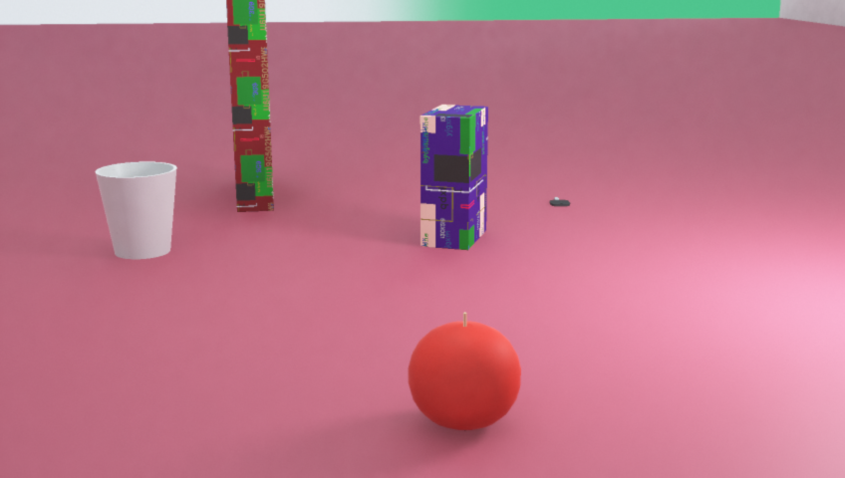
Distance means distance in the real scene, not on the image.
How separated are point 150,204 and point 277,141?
0.777 m

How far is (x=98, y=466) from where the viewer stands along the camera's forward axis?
2.307 feet

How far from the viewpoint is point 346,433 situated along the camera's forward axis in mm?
751

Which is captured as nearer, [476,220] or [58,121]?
[476,220]

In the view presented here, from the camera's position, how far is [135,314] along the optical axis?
1.002 m

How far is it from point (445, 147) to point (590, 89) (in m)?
1.564

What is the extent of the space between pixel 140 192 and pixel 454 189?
359 millimetres

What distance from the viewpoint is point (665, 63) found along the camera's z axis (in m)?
3.305

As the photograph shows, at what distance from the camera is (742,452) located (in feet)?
2.365

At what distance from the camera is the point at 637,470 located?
69.6 cm

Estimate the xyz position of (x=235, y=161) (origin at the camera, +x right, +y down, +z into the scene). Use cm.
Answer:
(-25.2, -10.4, 138.0)

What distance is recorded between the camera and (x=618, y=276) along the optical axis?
1.117 m

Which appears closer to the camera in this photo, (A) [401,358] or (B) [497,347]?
(B) [497,347]

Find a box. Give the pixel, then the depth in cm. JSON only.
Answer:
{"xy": [453, 175], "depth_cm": 119.6}

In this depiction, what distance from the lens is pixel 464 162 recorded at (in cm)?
118.8

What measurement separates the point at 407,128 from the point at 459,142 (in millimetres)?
893

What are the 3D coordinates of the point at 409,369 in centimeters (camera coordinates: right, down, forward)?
(-1.0, 9.6, 75.1)

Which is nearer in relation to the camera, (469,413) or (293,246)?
(469,413)
